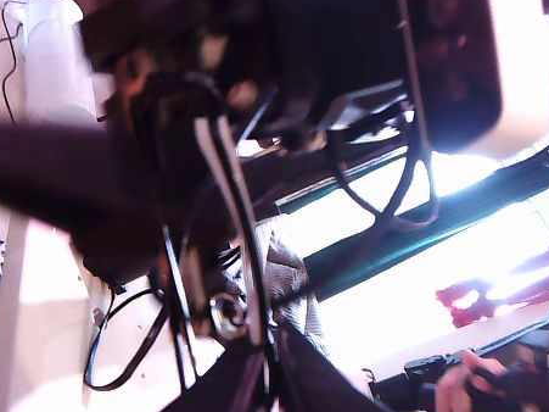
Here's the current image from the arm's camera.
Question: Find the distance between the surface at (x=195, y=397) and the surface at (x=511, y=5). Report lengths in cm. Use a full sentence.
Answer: The distance of the surface at (x=195, y=397) from the surface at (x=511, y=5) is about 10.7 cm.

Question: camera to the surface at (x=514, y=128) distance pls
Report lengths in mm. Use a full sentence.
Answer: The estimated depth of the surface at (x=514, y=128) from the camera is 127 mm.

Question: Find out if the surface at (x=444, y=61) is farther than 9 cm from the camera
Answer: yes

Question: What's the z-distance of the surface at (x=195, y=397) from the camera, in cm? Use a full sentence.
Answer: Relative to the camera, the surface at (x=195, y=397) sits at a depth of 9.2 cm.

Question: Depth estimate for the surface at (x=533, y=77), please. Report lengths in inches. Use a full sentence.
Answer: Along the camera's viewing axis, the surface at (x=533, y=77) is 4.9 in out.

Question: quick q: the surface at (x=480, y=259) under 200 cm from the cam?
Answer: no

